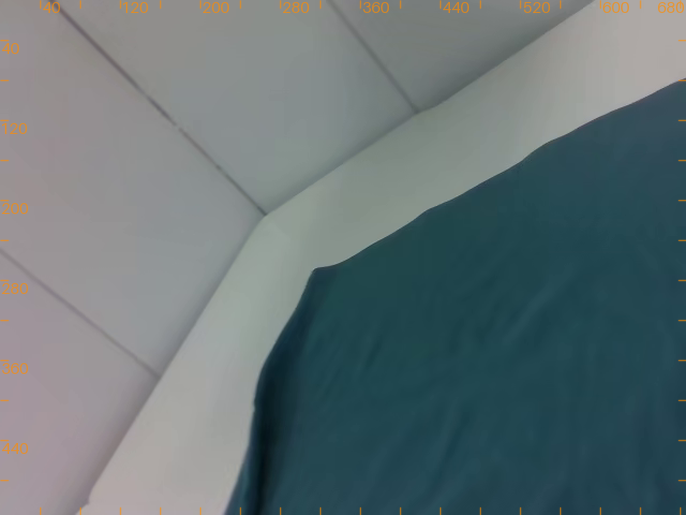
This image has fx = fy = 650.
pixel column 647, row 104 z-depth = 20.8 inches.
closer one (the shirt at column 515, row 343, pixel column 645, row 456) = Pixel column 645, row 456.
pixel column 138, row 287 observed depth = 39.6 inches.
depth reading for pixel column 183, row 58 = 40.5 inches.
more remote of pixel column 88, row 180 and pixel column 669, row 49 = Pixel column 88, row 180.
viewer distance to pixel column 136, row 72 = 42.3 inches.
